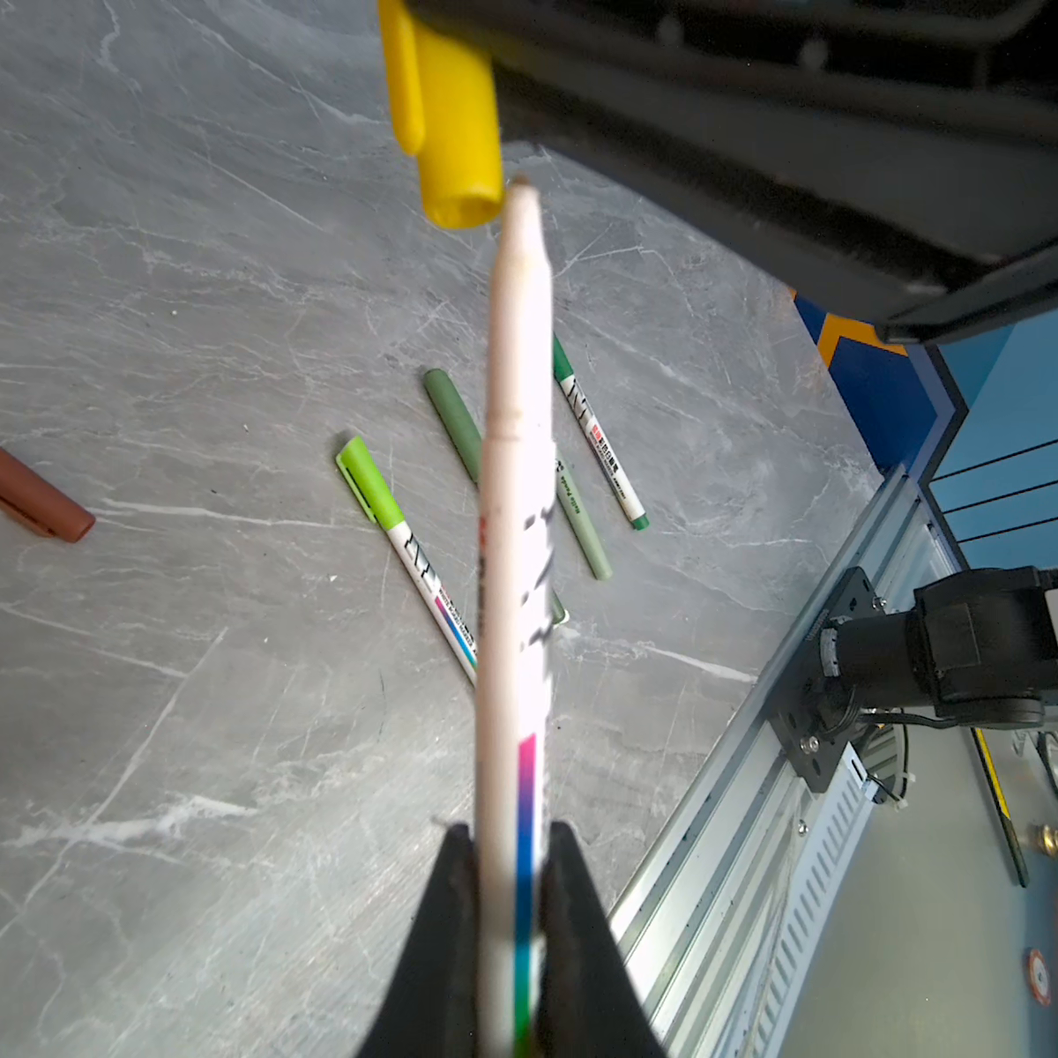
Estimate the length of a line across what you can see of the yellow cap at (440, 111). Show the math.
True span: about 1.3 cm
Edges: (391, 117), (495, 105)
Span in the image = sqrt((495 - 391)^2 + (117 - 105)^2) = 105 px
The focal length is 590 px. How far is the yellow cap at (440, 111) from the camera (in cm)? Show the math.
Depth = focal length * true span / span in the image = 590 * 1.3 / 105 = 7.3 cm
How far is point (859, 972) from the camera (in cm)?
38.7
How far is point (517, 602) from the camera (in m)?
0.077
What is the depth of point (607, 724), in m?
0.321
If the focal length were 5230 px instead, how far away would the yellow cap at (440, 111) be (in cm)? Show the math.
Depth = focal length * true span / span in the image = 5230 * 1.3 / 105 = 64.8 cm
